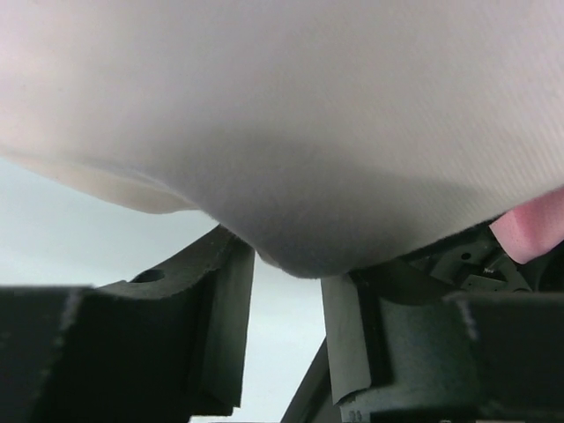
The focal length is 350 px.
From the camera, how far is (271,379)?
0.29 m

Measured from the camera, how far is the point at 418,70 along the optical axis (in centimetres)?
9.4

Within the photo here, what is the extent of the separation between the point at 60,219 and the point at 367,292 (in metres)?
0.20

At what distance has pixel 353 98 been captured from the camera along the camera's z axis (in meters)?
0.10

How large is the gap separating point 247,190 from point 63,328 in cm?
7.6

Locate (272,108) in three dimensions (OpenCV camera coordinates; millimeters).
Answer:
(-4, -32, 106)

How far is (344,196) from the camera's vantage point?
0.10 metres

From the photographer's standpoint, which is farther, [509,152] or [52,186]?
[52,186]

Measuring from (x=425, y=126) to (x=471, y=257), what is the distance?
15.9 cm

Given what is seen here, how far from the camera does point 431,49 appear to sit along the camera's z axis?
0.09 meters

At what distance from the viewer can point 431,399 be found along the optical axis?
0.152 feet

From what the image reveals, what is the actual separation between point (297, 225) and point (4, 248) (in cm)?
22.0

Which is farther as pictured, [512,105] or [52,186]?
[52,186]

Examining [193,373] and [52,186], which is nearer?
[193,373]

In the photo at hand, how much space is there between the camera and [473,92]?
91mm

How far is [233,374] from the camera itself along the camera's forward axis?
0.10 m

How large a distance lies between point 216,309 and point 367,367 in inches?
1.45

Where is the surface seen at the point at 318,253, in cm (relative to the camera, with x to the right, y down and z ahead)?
(1.0, 1.2, 10.6)

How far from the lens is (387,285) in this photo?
79 mm

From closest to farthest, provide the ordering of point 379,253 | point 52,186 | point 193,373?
point 193,373 → point 379,253 → point 52,186

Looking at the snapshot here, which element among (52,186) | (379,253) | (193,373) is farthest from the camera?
(52,186)

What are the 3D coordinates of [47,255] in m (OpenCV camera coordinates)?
(-0.155, 0.027, 0.222)

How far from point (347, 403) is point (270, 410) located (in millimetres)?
254
